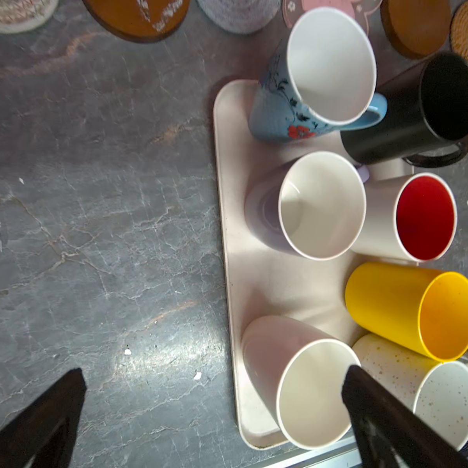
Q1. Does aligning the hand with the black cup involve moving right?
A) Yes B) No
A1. A

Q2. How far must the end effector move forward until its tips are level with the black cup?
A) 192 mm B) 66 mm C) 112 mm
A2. A

